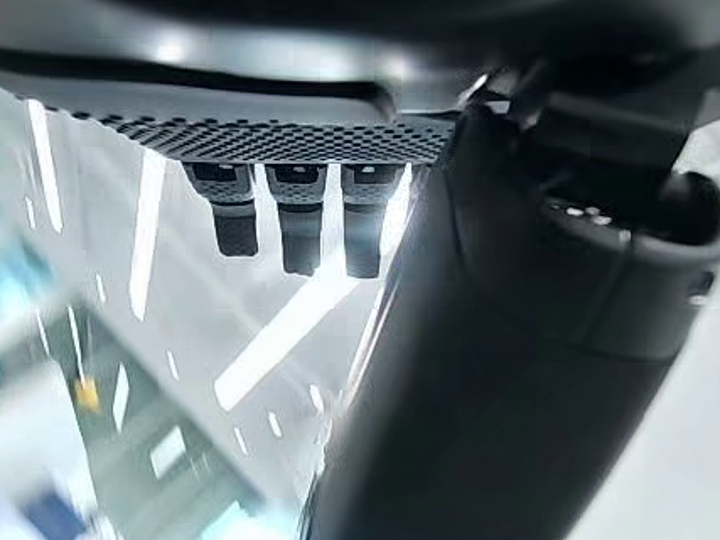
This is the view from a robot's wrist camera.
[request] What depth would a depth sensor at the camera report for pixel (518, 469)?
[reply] 6.5 centimeters
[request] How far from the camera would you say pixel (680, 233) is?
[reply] 5.3 centimeters
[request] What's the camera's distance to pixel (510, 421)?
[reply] 6.2 centimeters
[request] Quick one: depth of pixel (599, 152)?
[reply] 5.1 centimeters
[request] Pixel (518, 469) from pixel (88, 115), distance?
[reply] 7.1 centimeters
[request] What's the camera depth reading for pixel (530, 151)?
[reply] 5.3 centimeters
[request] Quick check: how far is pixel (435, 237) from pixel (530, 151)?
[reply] 1.5 centimeters
